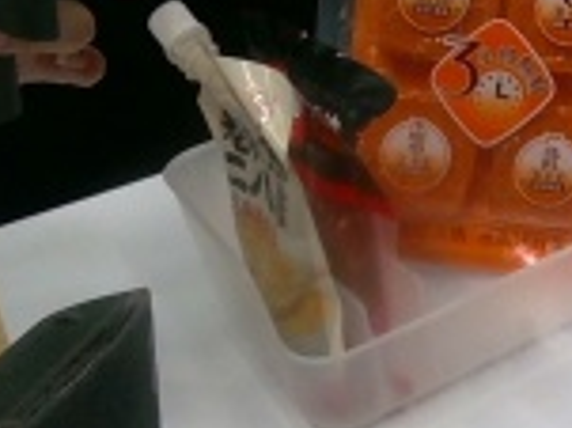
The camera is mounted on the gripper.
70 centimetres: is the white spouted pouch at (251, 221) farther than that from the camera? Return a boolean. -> false
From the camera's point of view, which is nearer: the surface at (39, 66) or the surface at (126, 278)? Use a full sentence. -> Comparing the surface at (39, 66) with the surface at (126, 278), the nearer to the camera is the surface at (39, 66).
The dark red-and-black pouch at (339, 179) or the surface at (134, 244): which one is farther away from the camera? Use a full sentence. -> In this photo, of the dark red-and-black pouch at (339, 179) and the surface at (134, 244), the more distant one is the surface at (134, 244).
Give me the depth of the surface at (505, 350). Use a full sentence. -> The surface at (505, 350) has a depth from the camera of 36.9 centimetres.
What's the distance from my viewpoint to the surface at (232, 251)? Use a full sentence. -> Relative to the camera, the surface at (232, 251) sits at a depth of 33.4 centimetres.
